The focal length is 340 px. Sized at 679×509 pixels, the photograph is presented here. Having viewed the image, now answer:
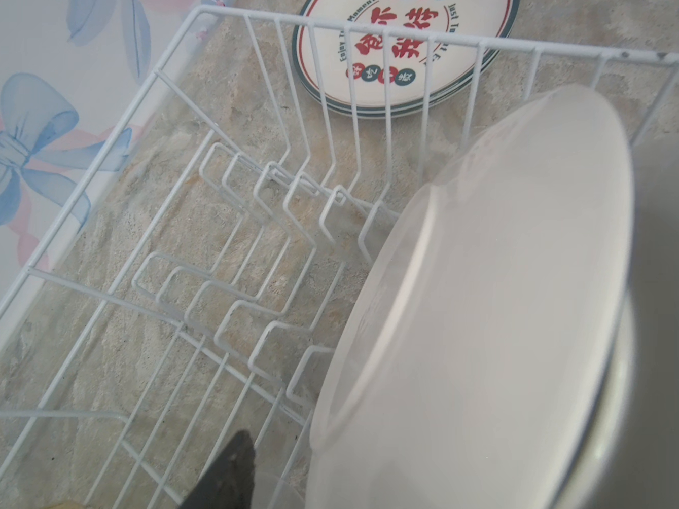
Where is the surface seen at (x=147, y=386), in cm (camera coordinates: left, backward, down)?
(15.4, -27.5, 9.9)

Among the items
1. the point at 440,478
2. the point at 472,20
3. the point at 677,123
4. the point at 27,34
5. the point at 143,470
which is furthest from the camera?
the point at 27,34

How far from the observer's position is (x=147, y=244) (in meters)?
0.341

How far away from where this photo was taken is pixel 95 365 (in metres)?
0.311

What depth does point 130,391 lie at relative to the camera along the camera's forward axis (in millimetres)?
291

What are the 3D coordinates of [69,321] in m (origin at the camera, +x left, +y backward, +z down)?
(0.267, -0.339, 0.061)

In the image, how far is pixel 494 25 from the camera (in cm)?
27.6

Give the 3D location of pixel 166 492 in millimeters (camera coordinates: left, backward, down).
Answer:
(128, -253, 164)

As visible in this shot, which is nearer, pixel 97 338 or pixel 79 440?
pixel 79 440

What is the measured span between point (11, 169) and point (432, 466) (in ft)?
1.489

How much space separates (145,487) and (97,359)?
0.119m

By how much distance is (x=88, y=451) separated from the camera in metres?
0.285

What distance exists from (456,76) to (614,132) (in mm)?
245

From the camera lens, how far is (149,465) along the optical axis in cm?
26.4

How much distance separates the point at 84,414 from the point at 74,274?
0.140m

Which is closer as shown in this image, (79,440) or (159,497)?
(159,497)

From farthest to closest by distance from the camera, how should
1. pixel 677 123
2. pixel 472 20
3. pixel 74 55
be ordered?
1. pixel 74 55
2. pixel 472 20
3. pixel 677 123

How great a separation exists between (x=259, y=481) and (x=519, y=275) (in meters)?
0.241

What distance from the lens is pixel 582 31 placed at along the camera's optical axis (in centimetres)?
27.3

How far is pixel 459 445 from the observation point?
5.7 centimetres

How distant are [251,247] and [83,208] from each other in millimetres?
233

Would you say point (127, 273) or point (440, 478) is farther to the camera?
point (127, 273)

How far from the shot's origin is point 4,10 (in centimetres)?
30.1
